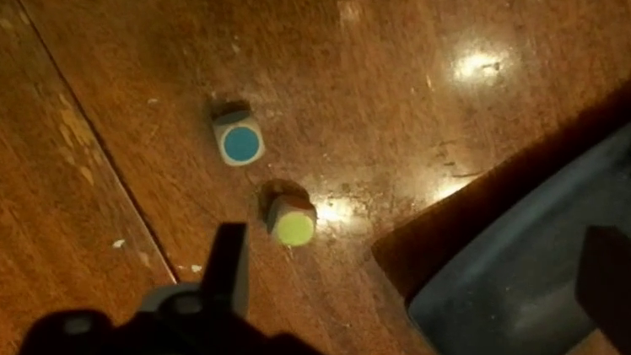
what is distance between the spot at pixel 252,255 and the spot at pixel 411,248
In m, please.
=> My estimate is 0.084 m.
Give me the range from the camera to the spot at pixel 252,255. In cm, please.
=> Roughly 31.5 cm.
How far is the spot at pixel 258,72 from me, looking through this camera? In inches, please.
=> It's about 11.1 in away.
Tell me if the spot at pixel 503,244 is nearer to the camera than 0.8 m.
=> yes
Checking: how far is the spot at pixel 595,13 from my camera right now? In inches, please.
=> 12.0 in or so.
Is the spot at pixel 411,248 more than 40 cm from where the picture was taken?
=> no
